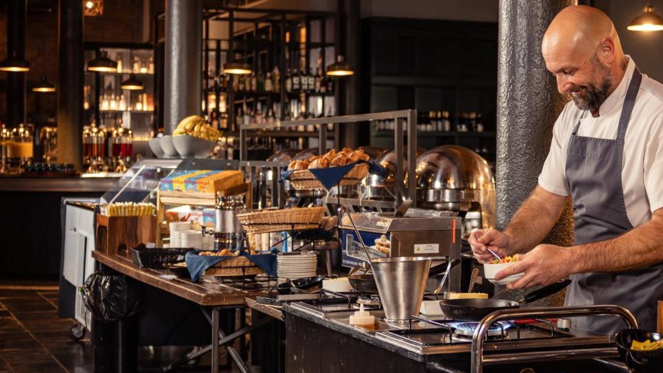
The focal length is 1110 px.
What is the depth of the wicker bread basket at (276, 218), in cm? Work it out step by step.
Opposite edges: (239, 222), (325, 216)
True size ≈ 35.3 cm
Size in pixels = √((325 - 239)² + (222 - 216)²) = 86 px
Depth = focal length · true size / size in pixels = 1110 · 35.3 / 86 = 455.6 cm
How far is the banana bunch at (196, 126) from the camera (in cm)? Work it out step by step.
Opposite edges: (174, 128), (221, 135)
True size ≈ 31.1 cm
Size in pixels = √((221 - 174)² + (135 - 128)²) = 48 px
Depth = focal length · true size / size in pixels = 1110 · 31.1 / 48 = 719.2 cm
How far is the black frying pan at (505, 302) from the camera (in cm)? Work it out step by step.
Opposite edges: (440, 305), (569, 283)
True size ≈ 32.6 cm
Size in pixels = √((569 - 440)² + (305 - 283)²) = 131 px
Depth = focal length · true size / size in pixels = 1110 · 32.6 / 131 = 276.2 cm
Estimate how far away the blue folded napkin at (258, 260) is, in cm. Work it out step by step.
Opposite edges: (186, 266), (277, 266)
True size ≈ 38.3 cm
Size in pixels = 277 - 186 = 91 px
Depth = focal length · true size / size in pixels = 1110 · 38.3 / 91 = 467.2 cm
